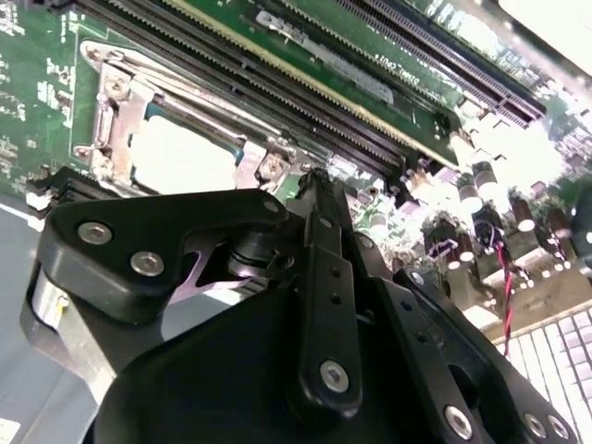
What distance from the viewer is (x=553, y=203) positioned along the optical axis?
0.155 m

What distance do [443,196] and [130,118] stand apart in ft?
0.454

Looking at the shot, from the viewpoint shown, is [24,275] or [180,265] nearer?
[180,265]

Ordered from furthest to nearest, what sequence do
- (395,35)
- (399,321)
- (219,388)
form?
(395,35) > (399,321) > (219,388)

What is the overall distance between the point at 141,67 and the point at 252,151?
52mm

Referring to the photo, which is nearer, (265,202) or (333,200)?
(265,202)

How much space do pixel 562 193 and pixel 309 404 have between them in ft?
0.488

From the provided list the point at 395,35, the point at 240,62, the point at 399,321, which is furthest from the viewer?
the point at 240,62

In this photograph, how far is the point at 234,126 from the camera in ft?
0.492

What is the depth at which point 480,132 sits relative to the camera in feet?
0.454

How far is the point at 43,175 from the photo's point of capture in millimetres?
196

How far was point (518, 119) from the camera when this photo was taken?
0.395 ft

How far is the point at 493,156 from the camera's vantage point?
5.73 inches

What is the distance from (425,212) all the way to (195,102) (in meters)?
0.112

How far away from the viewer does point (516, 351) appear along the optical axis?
0.532ft

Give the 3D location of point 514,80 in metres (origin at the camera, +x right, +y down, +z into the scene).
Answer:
(0.074, -0.047, 0.122)

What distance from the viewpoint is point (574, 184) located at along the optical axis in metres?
0.148

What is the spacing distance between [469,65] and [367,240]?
6.5 cm

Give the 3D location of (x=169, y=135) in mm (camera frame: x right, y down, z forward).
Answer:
(-52, -35, 153)

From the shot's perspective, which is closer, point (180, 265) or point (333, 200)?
point (180, 265)

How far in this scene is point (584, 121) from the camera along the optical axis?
0.424ft

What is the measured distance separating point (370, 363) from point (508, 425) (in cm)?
3.3

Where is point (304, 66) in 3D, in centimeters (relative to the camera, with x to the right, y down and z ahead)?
(0.3, -4.3, 10.3)
